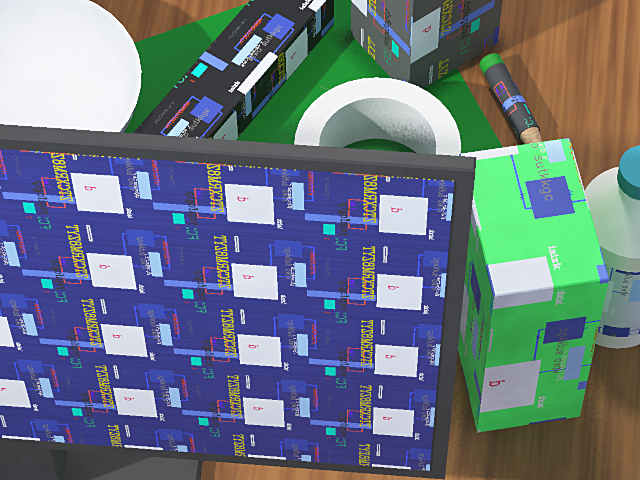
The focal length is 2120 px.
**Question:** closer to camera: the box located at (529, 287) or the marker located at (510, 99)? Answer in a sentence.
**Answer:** Checking the box located at (529, 287) against the marker located at (510, 99), the one with less depth is the box.

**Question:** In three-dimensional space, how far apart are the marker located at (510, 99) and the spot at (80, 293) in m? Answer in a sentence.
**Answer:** The 3D distance between the marker located at (510, 99) and the spot at (80, 293) comes to 0.47 m.

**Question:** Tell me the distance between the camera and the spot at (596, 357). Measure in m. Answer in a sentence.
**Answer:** The depth of the spot at (596, 357) is 1.34 m.

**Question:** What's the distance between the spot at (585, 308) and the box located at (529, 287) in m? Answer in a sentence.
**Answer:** The spot at (585, 308) and the box located at (529, 287) sit about 0.05 m from each other.

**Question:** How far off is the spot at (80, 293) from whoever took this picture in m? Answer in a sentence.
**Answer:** The spot at (80, 293) is at a depth of 1.05 m.

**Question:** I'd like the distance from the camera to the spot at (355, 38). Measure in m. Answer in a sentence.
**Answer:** The photo places the spot at (355, 38) at a depth of 1.47 m.

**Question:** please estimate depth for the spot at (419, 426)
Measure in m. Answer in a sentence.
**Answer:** Looking through the camera, the spot at (419, 426) is about 1.14 m away.

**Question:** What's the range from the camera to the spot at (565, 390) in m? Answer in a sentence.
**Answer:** Seen from the camera, the spot at (565, 390) lies at a depth of 1.28 m.

